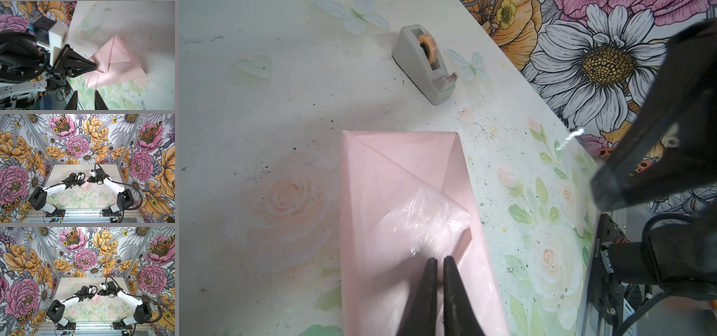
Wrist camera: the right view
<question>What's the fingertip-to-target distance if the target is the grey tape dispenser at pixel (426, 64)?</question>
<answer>The gap is 28.9 cm.</answer>
